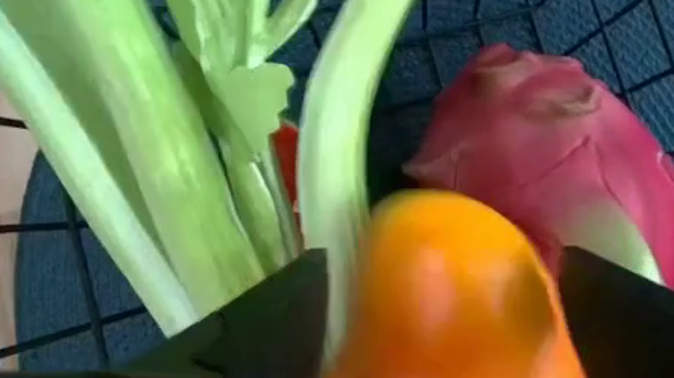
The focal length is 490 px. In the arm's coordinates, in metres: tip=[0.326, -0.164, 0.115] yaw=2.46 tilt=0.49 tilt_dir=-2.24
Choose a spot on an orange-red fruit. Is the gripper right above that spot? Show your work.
Orange-red fruit: pixel (442, 319)
Spot straight below the gripper: (449, 264)
Error right in the picture: about -0.002 m
Error up in the picture: about -0.013 m
Picture right, in the arm's axes = (cos(yaw), sin(yaw)) = (cos(2.46), sin(2.46)) = (-0.777, 0.630)
Picture up, in the arm's axes = (-sin(yaw), cos(yaw)) = (-0.630, -0.777)
Move = error right * picture right + error up * picture up = -0.002 * (-0.777, 0.630) + (-0.013) * (-0.630, -0.777) = (0.010, 0.009) m
New position = tip + move = (0.326, -0.164) + (0.010, 0.009) = (0.336, -0.155) m
Length of the move = sqrt(0.010^2 + 0.009^2) = 0.013 m
Lined up (within 0.02 m)? 0.013 < 0.02, so yes
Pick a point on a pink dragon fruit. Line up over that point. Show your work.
Pink dragon fruit: pixel (562, 151)
Spot straight below the gripper: (449, 264)
Error right in the picture: about 0.034 m
Error up in the picture: about 0.031 m
Picture right, in the arm's axes = (cos(yaw), sin(yaw)) = (cos(2.46), sin(2.46)) = (-0.777, 0.630)
Picture up, in the arm's axes = (-sin(yaw), cos(yaw)) = (-0.630, -0.777)
Move = error right * picture right + error up * picture up = 0.034 * (-0.777, 0.630) + 0.031 * (-0.630, -0.777) = (-0.046, -0.003) m
New position = tip + move = (0.326, -0.164) + (-0.046, -0.003) = (0.280, -0.167) m
Length of the move = sqrt((-0.046)^2 + (-0.003)^2) = 0.046 m
Lined up already (within 0.02 m)? 0.046 >= 0.02, so no
